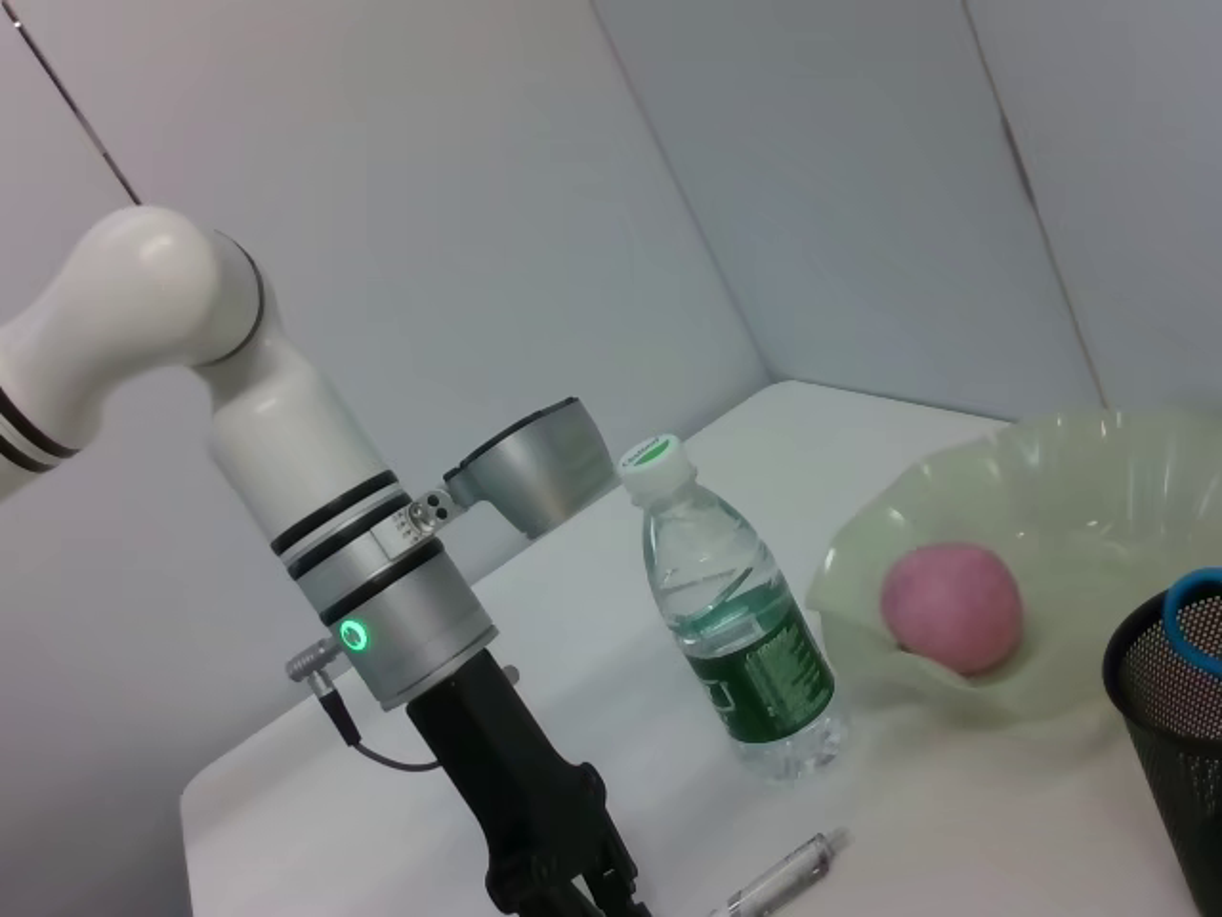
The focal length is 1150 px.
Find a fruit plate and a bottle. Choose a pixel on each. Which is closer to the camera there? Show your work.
Fruit plate: at (1096, 505), depth ~ 60.7 cm
Bottle: at (722, 597), depth ~ 52.5 cm
Depths: 52.5 < 60.7
Closer: bottle
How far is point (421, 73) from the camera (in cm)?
87.2
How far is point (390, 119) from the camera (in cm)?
86.9
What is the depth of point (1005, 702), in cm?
50.6
